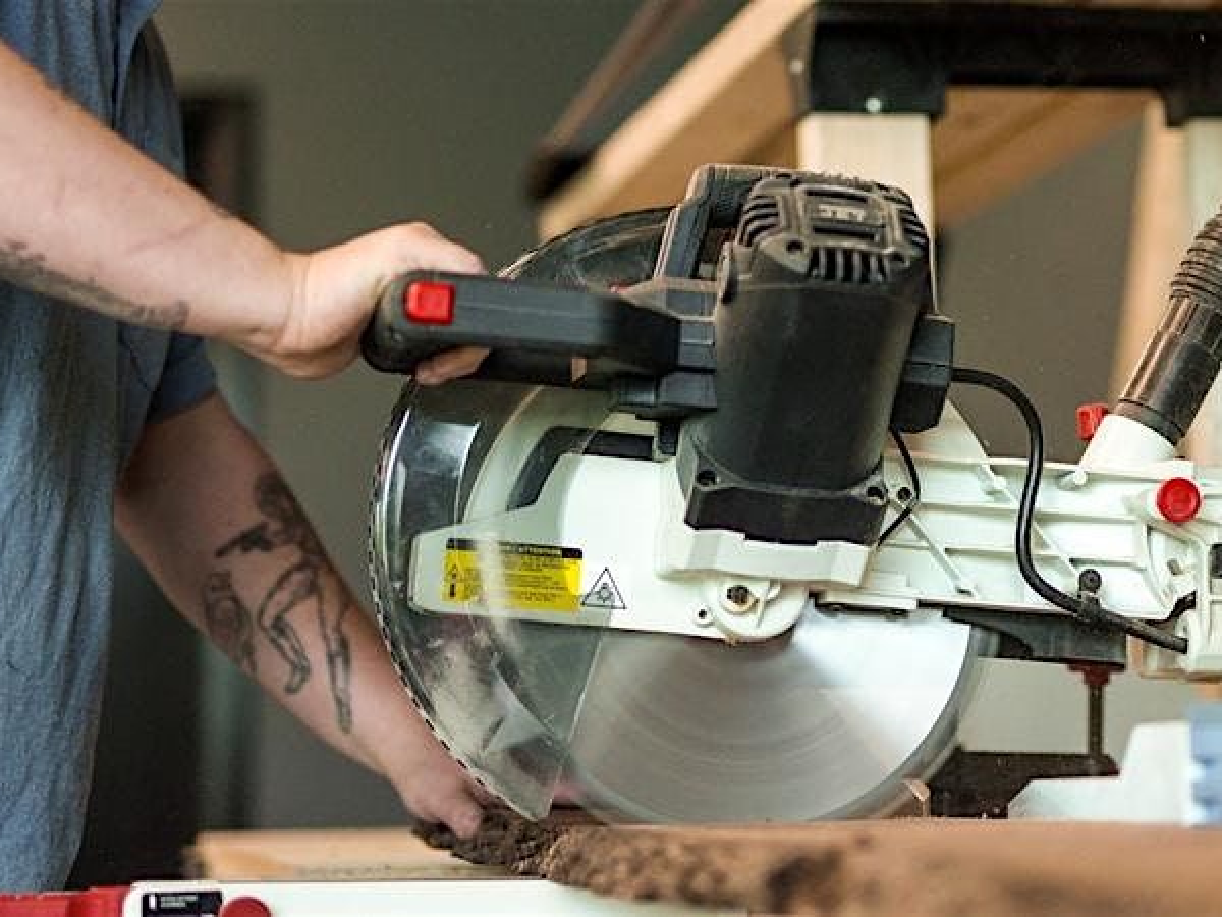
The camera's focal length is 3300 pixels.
**What's the camera's distance to the circular saw blade at (640,683) in m?**
1.63 m

**Guess how far the black motor housing at (811,361) is from the lens. (Unit: m)**
1.52 m

**how far away is the black electrical cable at (1031,512) from the camera in this shot
(Unit: m)**
1.61 m

**Can you tell if the miter saw at (772,516) is more than 0.8 m away from the camera?**
yes

**Along the viewing direction, how far away is the spot at pixel (872,447) in m?**
1.57 m

**Say the depth of the spot at pixel (699,634). (Unit: m)**
1.61 m

**Could you estimate how far the spot at pixel (760,624) is from the camera in m?**
1.59 m

**Where along the depth axis is the spot at pixel (925,681), counting from the camera in m?**
1.64 m

